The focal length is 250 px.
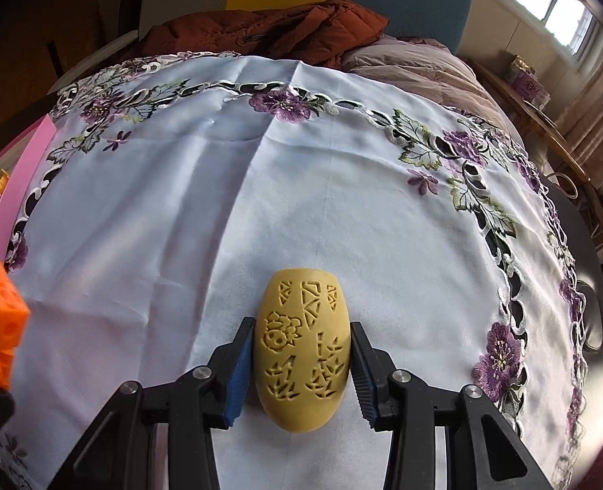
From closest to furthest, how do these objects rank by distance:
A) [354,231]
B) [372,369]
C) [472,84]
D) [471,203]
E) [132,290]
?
[372,369] → [132,290] → [354,231] → [471,203] → [472,84]

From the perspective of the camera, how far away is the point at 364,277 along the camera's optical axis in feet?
0.457

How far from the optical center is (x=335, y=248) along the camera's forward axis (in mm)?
145

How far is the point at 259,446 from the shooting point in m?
0.087

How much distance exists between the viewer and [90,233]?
0.121 meters

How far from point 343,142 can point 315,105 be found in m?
0.056

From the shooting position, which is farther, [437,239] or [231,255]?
[437,239]

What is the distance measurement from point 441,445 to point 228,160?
0.753ft

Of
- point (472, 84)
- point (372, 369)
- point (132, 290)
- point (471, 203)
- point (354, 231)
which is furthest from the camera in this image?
point (472, 84)

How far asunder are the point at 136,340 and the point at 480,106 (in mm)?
563

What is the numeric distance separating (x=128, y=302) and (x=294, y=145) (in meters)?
0.155

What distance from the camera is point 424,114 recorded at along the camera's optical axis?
248mm

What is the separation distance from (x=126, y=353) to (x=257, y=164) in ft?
0.467

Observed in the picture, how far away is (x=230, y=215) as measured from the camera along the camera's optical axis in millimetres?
142

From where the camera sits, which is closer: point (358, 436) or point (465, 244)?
point (358, 436)

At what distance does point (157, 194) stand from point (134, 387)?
121 millimetres

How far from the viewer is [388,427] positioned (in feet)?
0.200

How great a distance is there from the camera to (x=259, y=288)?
0.126 m

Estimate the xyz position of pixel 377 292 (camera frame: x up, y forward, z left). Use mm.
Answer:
(-27, 136, -43)

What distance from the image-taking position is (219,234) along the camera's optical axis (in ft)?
0.445

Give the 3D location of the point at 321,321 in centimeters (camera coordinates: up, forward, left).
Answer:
(-3.1, 9.9, -0.8)

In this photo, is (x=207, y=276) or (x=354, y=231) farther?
(x=354, y=231)

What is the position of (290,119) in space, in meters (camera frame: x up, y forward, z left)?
(0.108, 0.196, 0.009)
